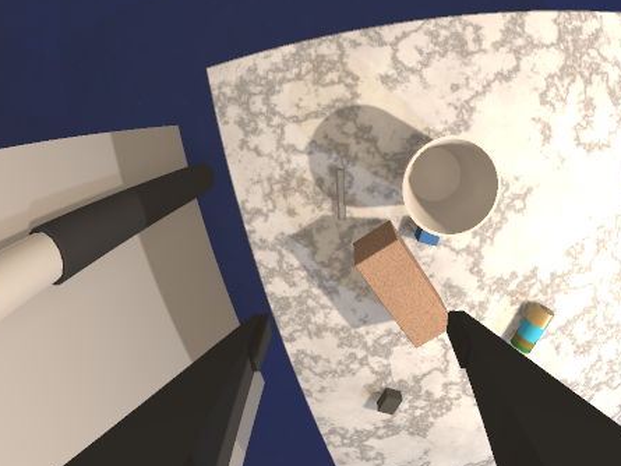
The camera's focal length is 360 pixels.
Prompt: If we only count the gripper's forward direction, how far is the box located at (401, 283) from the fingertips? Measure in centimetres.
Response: About 19.1 cm.

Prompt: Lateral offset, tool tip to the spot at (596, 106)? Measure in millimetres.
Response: 294 mm right to line up with the spot at (596, 106).

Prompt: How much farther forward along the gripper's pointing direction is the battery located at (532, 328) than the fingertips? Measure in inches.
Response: Roughly 9.0 in ahead of the tips.

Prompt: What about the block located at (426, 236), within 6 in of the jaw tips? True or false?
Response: False.

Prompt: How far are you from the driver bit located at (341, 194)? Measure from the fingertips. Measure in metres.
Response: Around 0.248 m to the driver bit located at (341, 194).

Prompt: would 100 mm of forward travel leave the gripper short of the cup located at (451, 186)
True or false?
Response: True.

